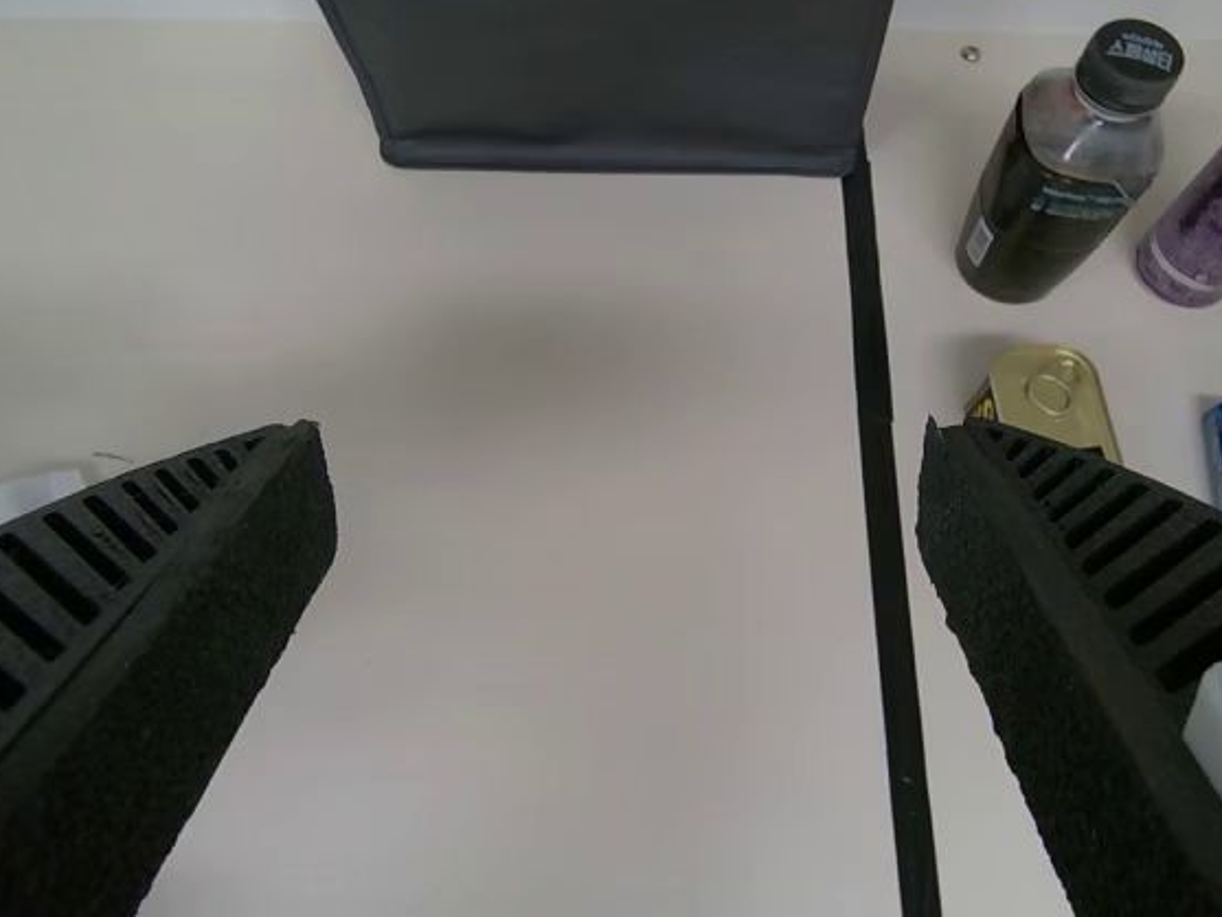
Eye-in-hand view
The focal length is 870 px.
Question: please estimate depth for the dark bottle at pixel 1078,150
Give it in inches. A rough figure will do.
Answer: About 16 in.

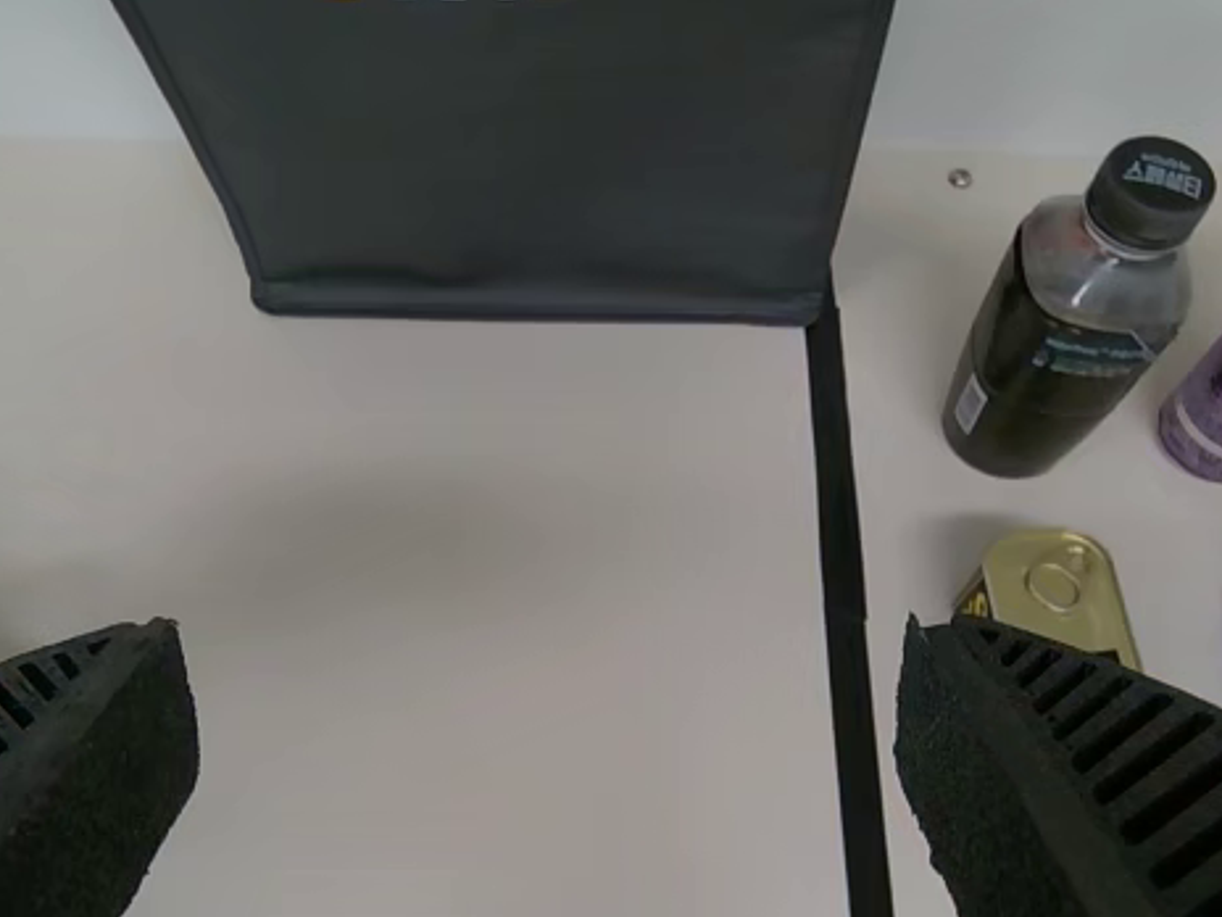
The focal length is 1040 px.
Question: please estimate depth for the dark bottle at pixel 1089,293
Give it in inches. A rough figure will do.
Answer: About 16 in.

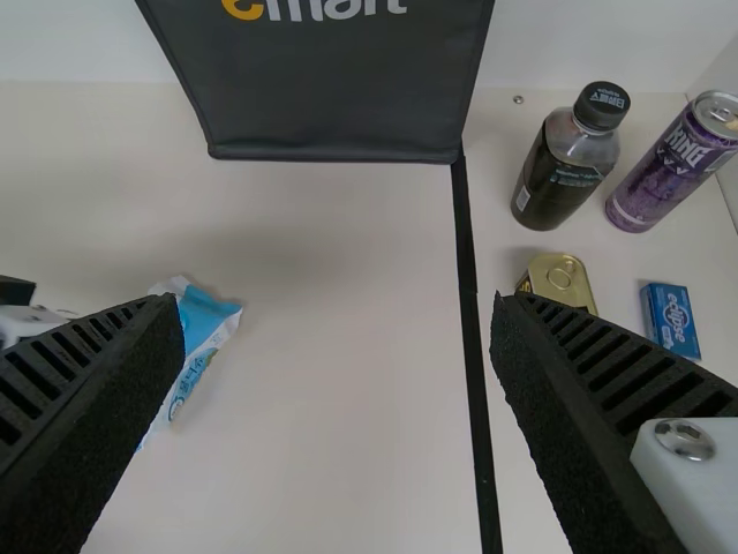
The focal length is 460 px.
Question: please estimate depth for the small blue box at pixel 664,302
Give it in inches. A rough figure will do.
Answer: About 18 in.

